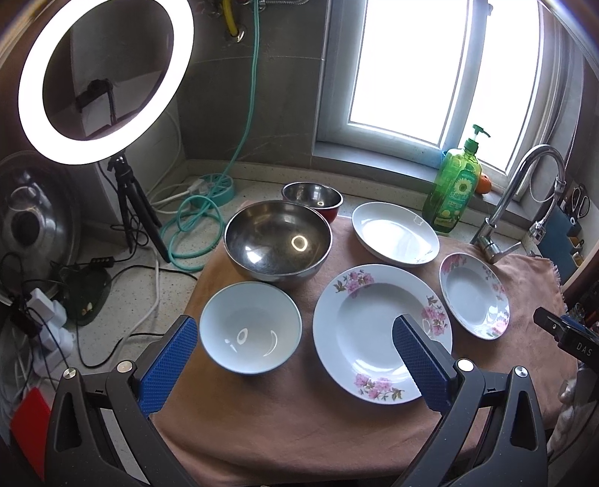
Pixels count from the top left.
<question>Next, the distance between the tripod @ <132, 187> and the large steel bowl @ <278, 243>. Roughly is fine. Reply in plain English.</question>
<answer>The distance of the tripod @ <132, 187> from the large steel bowl @ <278, 243> is about 26 centimetres.</answer>
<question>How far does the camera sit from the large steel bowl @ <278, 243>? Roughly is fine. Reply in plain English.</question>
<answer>The large steel bowl @ <278, 243> has a depth from the camera of 34 centimetres.</answer>
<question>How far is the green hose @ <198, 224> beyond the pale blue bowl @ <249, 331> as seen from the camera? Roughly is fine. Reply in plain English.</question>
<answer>Along the optical axis, the green hose @ <198, 224> is offset behind the pale blue bowl @ <249, 331> by 19 centimetres.</answer>
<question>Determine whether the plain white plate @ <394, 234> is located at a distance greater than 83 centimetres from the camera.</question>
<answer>no</answer>
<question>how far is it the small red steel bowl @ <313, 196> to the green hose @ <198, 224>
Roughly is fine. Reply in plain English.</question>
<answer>A straight line from the small red steel bowl @ <313, 196> to the green hose @ <198, 224> would be 24 centimetres long.</answer>
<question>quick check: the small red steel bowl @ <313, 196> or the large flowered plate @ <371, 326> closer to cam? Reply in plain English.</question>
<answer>Between the small red steel bowl @ <313, 196> and the large flowered plate @ <371, 326>, the one more in the foreground is the large flowered plate.</answer>
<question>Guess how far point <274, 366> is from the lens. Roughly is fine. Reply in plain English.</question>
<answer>Point <274, 366> lies at roughly 20 centimetres from the camera.</answer>
